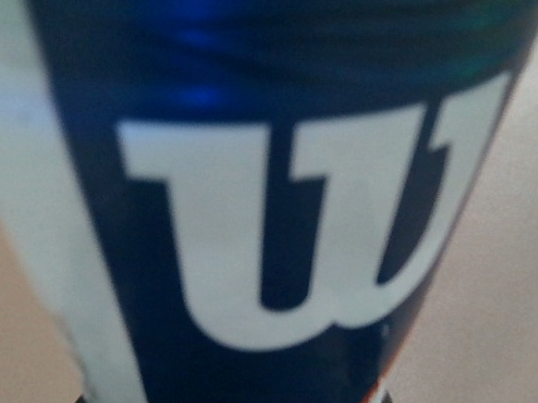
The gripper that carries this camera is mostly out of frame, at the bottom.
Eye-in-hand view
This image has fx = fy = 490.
Input: Quick one: in the hand's frame, is the tennis ball can at x=226, y=116 up or down from the tool line, and how far, in inches? Roughly is fine.
Output: Target offset 3 inches up.
